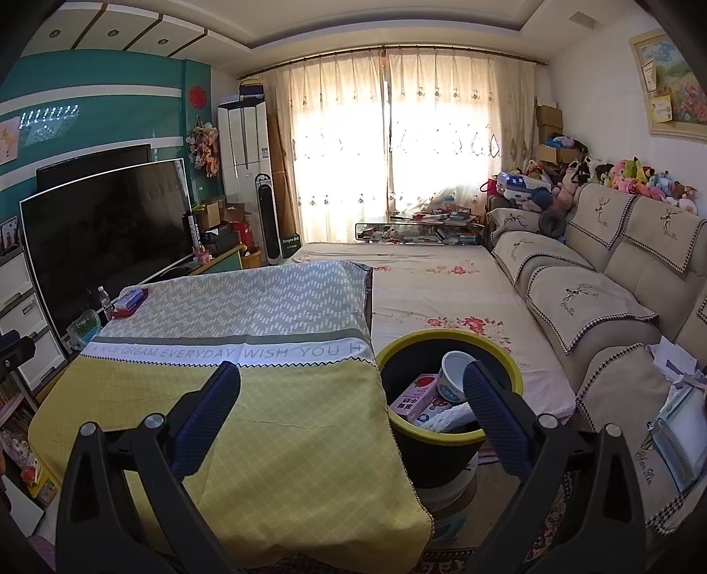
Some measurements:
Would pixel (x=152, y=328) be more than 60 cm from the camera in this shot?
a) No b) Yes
a)
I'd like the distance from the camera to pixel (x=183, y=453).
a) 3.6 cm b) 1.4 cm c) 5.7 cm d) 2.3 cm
c)
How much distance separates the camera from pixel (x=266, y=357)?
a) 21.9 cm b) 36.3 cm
b)
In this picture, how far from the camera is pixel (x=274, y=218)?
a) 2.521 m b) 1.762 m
a)
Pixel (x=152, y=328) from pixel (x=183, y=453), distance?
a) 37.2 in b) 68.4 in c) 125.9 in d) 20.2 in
d)
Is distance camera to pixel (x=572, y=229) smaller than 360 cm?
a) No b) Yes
b)
